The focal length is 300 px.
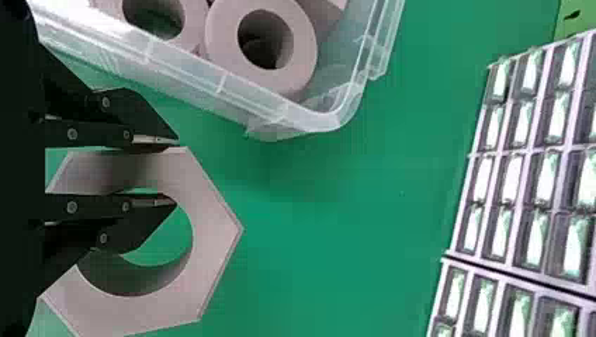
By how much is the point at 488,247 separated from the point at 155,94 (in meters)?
0.46

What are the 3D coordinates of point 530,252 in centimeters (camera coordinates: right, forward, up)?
(28.0, 36.3, -9.8)

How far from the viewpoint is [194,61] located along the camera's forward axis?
19.4cm

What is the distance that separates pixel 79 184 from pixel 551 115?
1.668 ft

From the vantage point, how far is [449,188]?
47.5cm

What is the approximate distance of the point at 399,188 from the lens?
1.435 ft

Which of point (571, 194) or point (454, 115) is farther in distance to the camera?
point (454, 115)

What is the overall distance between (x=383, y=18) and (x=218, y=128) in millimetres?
198

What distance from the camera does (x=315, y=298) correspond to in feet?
1.25

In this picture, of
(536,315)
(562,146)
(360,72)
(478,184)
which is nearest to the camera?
(360,72)

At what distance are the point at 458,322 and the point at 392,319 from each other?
0.09m

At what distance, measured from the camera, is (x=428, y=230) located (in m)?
0.46

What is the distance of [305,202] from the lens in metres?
0.38

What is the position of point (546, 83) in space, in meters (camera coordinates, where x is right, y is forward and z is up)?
(0.340, 0.413, 0.121)

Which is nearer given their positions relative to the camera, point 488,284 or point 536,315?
point 536,315

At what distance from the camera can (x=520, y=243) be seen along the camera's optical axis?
376 mm

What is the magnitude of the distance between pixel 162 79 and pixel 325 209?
23.6 centimetres

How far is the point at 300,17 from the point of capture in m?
0.26

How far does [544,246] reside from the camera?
0.35m

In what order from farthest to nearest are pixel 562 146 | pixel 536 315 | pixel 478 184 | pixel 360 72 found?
pixel 478 184, pixel 562 146, pixel 536 315, pixel 360 72

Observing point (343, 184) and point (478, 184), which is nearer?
point (343, 184)

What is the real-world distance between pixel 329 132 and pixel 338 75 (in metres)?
0.13

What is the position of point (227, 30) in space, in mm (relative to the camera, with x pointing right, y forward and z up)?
(-57, 237, 111)
